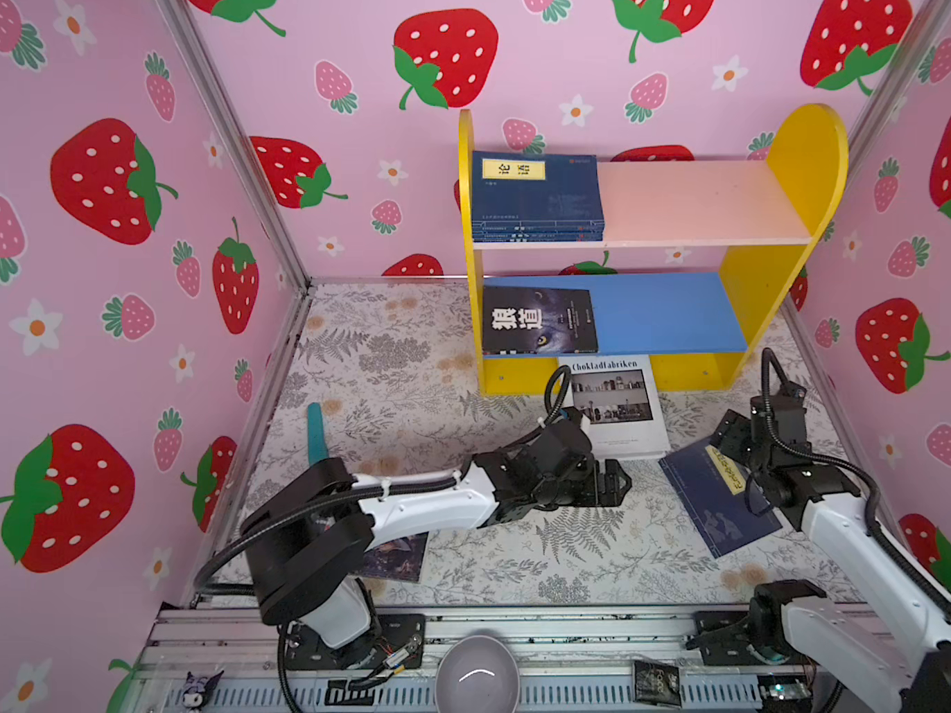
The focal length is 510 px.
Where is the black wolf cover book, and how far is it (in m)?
(518, 320), 0.953 m
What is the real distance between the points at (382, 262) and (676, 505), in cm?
84.5
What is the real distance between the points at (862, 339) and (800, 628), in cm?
60.2
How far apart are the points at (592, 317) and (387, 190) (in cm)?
51.0
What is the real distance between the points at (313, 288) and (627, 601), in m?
0.979
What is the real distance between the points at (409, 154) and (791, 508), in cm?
88.9
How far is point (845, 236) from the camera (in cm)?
105.8
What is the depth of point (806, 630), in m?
0.604
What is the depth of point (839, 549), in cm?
53.8
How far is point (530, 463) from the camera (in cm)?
65.5
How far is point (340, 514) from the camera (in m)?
0.483
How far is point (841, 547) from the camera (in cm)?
53.6
